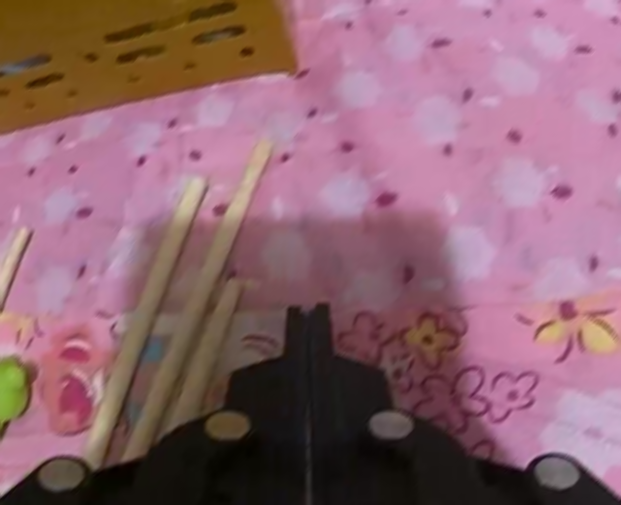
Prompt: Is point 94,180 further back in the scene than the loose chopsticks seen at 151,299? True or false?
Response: True.

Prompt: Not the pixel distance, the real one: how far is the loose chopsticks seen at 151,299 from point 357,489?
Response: 10.0 centimetres.

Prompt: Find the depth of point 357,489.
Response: 7.3 centimetres.

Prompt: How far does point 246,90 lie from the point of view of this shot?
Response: 18.6 centimetres.

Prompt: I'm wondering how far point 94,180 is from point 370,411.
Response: 13.8 centimetres.

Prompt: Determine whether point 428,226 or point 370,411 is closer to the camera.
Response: Point 370,411.

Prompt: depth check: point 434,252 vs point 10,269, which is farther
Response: Point 10,269.

